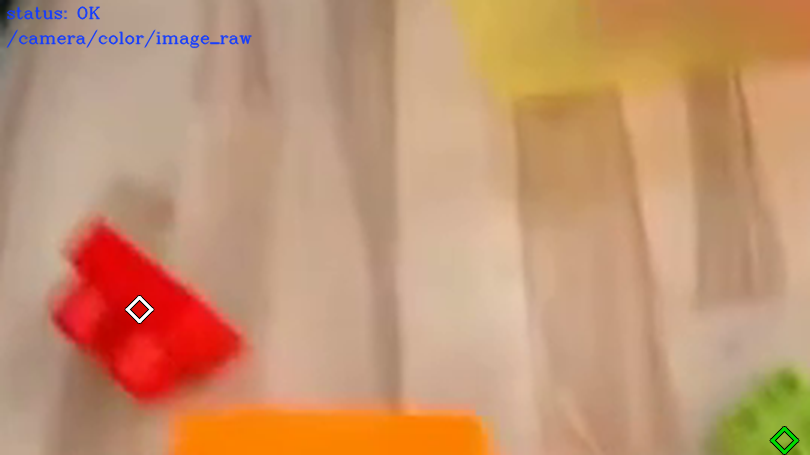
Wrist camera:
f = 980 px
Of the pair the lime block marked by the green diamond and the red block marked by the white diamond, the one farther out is the red block.
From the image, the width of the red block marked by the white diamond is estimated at 0.04 m.
